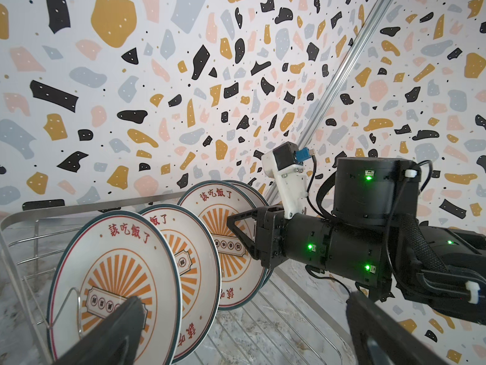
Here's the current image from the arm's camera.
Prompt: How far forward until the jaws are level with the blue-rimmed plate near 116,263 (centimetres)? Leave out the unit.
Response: 11.6

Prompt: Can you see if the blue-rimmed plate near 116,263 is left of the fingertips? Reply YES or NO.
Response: YES

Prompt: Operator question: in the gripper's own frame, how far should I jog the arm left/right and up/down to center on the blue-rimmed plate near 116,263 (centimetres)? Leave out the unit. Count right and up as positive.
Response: -14.3, -8.9

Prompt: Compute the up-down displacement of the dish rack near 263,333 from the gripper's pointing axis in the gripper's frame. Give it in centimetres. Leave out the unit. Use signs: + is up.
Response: -31.3

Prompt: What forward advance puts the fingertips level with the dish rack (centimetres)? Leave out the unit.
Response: 17.4

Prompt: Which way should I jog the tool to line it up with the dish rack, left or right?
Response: right

